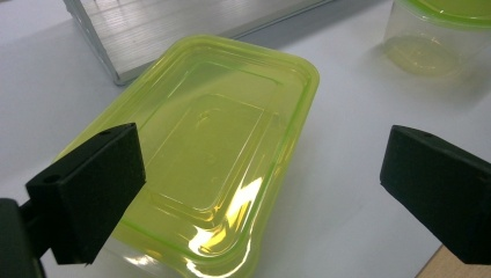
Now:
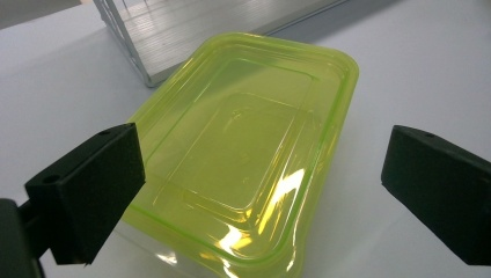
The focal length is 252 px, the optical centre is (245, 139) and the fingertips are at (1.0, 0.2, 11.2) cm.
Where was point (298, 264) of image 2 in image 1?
[252, 260]
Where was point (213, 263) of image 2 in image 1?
[177, 262]
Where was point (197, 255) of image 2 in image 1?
[162, 256]
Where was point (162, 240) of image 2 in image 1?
[130, 243]
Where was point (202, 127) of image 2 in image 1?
[171, 128]
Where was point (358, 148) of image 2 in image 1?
[319, 150]
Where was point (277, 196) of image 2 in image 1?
[238, 195]
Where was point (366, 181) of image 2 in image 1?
[325, 181]
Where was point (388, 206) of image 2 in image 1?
[344, 205]
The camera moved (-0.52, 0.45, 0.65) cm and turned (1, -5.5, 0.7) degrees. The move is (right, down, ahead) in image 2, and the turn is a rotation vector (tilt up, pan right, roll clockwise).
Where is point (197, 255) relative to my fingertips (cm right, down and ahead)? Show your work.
Match in image 1: (162, 256)
Lens distortion: small
Without the rotation = (162, 256) rotated by (-1, 5.5, -0.7) degrees = (189, 259)
Disparity in x = 189 − 197 = -8 px, too small to triangulate
Estimated depth ≈ 12.1 cm
Right of the camera = (x − centre x) × depth / focal length = (197 − 245) × 12.1 / 252 = -2.3 cm
Down from the camera = (y − centre y) × depth / focal length = (255 − 139) × 12.1 / 252 = 5.6 cm
Offset = (right, down, depth) − fingertips = (-2.3, 5.6, 12.1) − (1.0, 0.2, 11.2) = (-3.3, 5.4, 0.9) cm
Between the fingers? no
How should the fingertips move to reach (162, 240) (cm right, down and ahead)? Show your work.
Match in image 1: (130, 243)
Lens distortion: small
Without the rotation = (130, 243) rotated by (-1, 5.5, -0.7) degrees = (159, 245)
Disparity in y = 245 − 240 = 5 px, too small to triangulate
Estimated depth ≈ 14.0 cm
Right of the camera = (x − centre x) × depth / focal length = (162 − 245) × 14.0 / 252 = -4.6 cm
Down from the camera = (y − centre y) × depth / focal length = (240 − 139) × 14.0 / 252 = 5.6 cm
Offset = (right, down, depth) − fingertips = (-4.6, 5.6, 14.0) − (1.0, 0.2, 11.2) = (-5.6, 5.4, 2.8) cm
Between the fingers? no
